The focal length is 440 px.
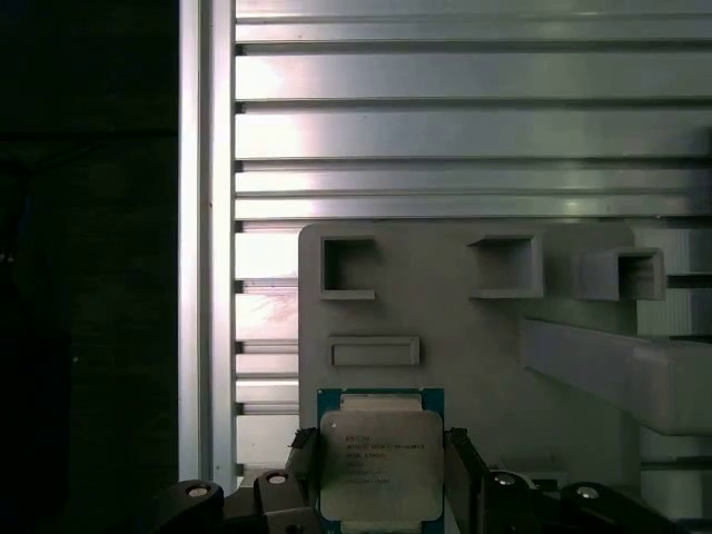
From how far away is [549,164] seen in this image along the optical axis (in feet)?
0.96

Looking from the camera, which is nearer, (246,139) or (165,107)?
(246,139)

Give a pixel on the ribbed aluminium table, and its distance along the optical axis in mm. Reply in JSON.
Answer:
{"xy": [467, 124], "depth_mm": 292}

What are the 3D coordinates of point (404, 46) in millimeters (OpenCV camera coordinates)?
(33, -153, 295)

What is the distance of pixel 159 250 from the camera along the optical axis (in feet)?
3.67

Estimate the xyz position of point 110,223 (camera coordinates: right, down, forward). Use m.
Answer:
(-0.627, -0.129, 1.125)

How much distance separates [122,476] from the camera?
43.47 inches

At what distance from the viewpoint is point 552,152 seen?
29.1cm

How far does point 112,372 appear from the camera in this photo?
111.3cm

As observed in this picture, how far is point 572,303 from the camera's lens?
0.28 m

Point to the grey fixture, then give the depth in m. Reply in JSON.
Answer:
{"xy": [445, 313], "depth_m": 0.282}

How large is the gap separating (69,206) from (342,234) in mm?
1153

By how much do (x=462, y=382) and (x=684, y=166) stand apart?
0.680 ft

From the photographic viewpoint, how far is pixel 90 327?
111.8 cm

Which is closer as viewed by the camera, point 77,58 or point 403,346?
point 403,346

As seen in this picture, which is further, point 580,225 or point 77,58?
point 77,58

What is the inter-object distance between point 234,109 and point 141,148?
97.7 cm

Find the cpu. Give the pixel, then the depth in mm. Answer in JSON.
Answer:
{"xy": [381, 461], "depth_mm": 151}

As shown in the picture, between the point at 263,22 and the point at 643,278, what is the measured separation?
29.0 centimetres

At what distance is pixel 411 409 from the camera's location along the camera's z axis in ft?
0.50
